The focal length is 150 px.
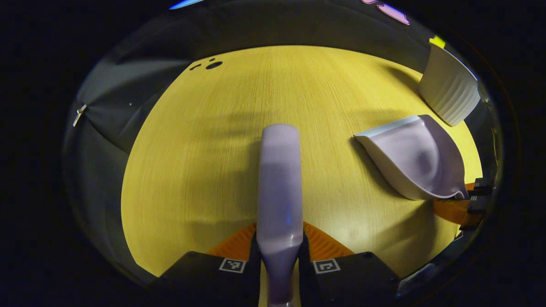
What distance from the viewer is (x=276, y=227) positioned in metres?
0.099

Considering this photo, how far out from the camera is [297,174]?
122 mm

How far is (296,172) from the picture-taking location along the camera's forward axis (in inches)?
4.82

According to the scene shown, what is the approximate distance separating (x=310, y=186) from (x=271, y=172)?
0.076 m

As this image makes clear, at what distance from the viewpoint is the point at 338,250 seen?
0.246ft

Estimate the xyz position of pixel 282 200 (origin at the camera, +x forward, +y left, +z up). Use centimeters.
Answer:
(10.9, -0.7, -4.2)

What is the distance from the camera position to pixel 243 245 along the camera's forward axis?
89 millimetres

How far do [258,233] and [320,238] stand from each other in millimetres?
51

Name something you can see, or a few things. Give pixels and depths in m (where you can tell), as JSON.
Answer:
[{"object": "bin", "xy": [447, 90]}, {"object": "dustpan", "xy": [415, 156]}, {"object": "wooden desktop", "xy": [205, 142]}, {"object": "small pale broom", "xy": [279, 183], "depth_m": 0.115}]

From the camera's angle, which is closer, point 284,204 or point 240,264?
point 240,264

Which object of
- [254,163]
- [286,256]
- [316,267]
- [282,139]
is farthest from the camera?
[254,163]

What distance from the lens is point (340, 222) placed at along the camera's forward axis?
0.481 ft

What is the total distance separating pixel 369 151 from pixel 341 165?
0.051 metres

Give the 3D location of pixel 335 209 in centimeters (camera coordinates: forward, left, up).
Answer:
(15.5, -7.6, -7.8)

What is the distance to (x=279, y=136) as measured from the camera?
14.0 cm

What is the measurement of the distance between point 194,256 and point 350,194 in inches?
7.14

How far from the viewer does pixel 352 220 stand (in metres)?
0.145

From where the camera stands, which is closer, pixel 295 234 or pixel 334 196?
pixel 295 234
